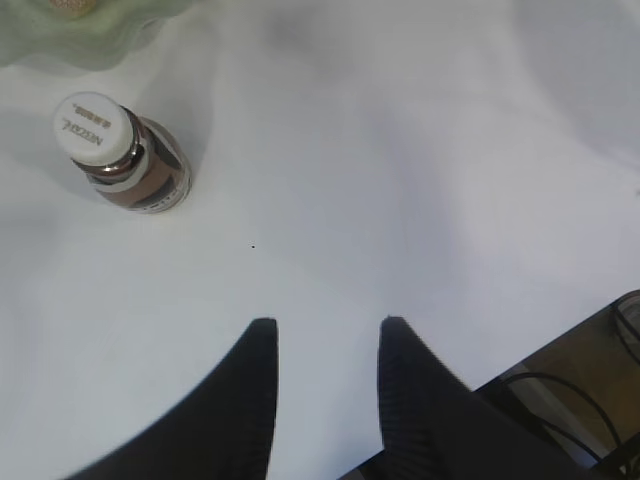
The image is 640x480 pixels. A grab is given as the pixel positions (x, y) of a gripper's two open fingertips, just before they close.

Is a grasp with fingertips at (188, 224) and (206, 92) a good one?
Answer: No

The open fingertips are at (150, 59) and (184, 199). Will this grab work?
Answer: No

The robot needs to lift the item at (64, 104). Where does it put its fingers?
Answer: [[77, 193], [157, 106]]

